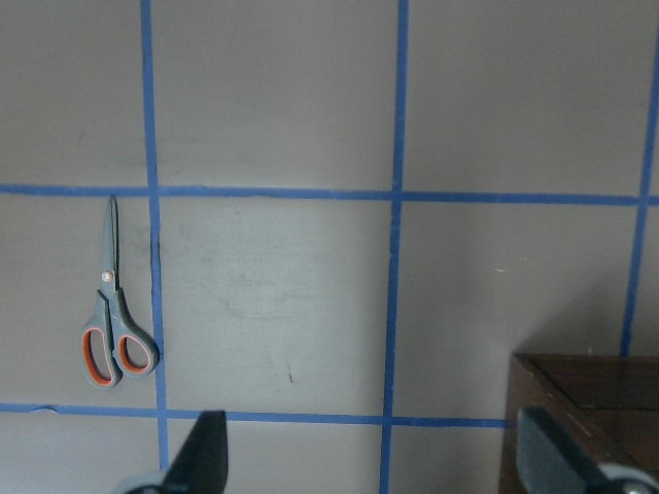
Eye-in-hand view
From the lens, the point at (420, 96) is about 17.9 inches away.
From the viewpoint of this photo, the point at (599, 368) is 18.1 inches away.
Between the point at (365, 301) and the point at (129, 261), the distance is 9.6 inches.
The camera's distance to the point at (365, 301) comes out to 19.2 inches.
